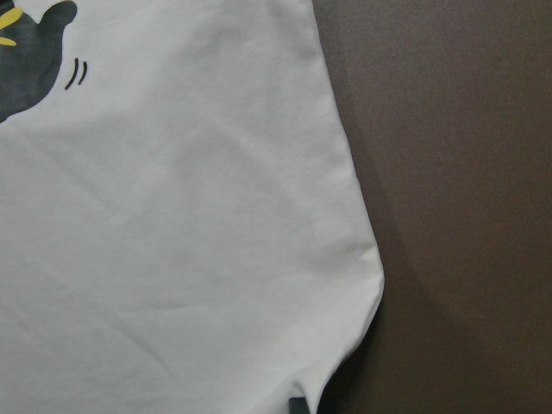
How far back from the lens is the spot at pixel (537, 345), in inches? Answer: 7.1 inches
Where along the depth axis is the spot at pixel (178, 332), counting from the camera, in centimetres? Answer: 21.9 centimetres
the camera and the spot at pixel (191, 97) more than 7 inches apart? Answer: Yes
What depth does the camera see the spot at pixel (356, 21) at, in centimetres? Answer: 21.6 centimetres
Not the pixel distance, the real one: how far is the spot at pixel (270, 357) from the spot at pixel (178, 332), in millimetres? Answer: 53 millimetres
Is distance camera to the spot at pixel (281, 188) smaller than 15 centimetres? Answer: No
